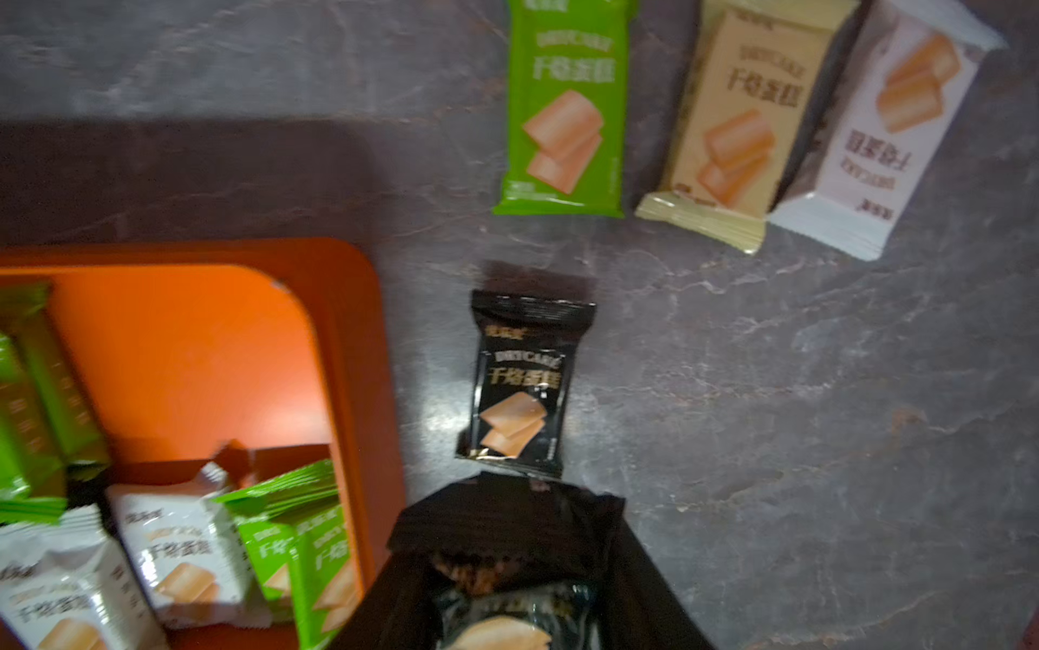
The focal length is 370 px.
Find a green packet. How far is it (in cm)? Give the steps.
Location: (568, 57)
Edge pixels: (508, 103), (625, 111)
Size in pixels = √((625 − 508)² + (111 − 103)²) = 117 px
Real size ≈ 4.3 cm
Depth = focal length × real size / size in pixels = 370 × 4.3 / 117 = 13.6 cm
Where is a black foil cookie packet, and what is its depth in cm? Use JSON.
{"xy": [532, 330], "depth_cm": 15.5}
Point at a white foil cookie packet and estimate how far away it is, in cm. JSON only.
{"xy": [182, 540], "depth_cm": 17.0}
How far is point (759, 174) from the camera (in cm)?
14.3
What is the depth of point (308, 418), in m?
0.173
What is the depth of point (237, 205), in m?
0.150
